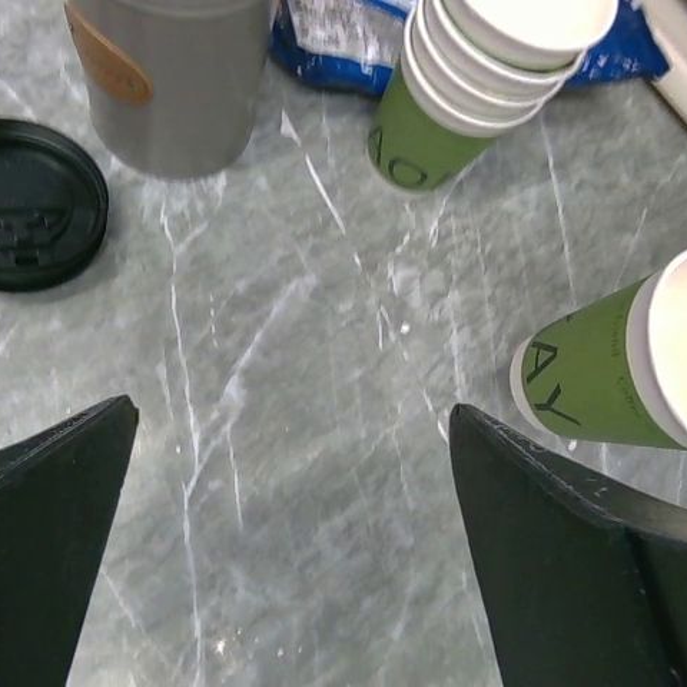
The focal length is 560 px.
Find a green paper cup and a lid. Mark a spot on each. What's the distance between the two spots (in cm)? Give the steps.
Green paper cup: pixel (422, 139), depth ≈ 32.6 cm
Lid: pixel (9, 199), depth ≈ 30.1 cm
Difference across the image ≈ 23.3 cm
Depth difference = 32.6 − 30.1 = 2.5 cm
Total distance = √(difference across the image² + depth difference²) = √(23.3² + 2.5²) = 23.4 cm
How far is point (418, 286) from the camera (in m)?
0.385
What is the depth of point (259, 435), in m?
0.335
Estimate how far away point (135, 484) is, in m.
0.312
